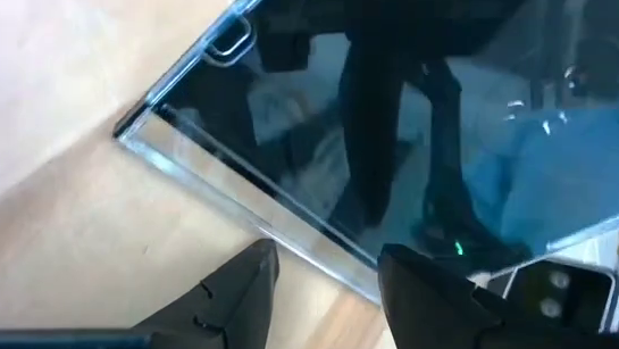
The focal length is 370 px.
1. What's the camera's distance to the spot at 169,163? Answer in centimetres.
Looks like 10.4 cm.
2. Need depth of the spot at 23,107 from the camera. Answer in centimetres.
Around 8.4 cm.
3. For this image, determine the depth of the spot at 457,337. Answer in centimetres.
Roughly 6.3 cm from the viewpoint.
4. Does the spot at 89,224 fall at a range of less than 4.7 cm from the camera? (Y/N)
N
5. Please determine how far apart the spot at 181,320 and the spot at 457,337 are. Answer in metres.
Straight line: 0.047 m.
